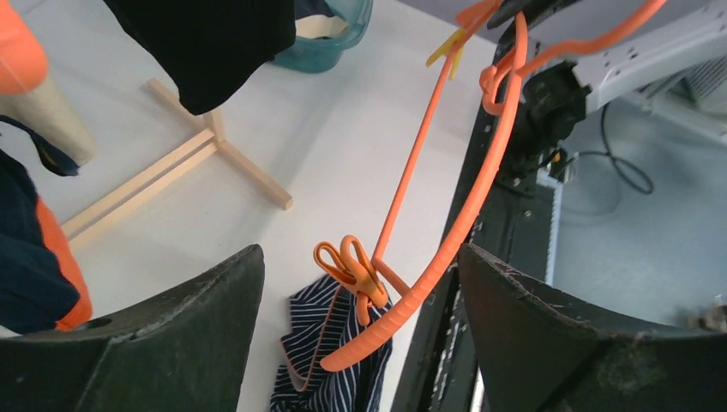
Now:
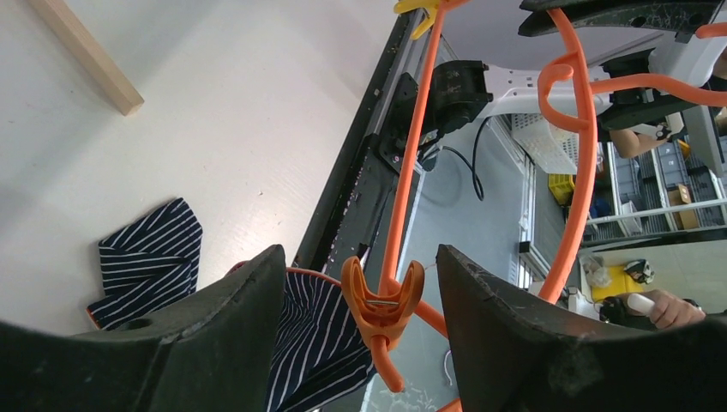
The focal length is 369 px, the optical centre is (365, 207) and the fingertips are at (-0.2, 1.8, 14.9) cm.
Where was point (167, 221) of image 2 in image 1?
[333, 281]
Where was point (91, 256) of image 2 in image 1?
[285, 306]
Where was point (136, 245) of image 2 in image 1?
[313, 299]
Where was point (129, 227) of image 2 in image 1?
[309, 287]
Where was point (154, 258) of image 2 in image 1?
[322, 308]
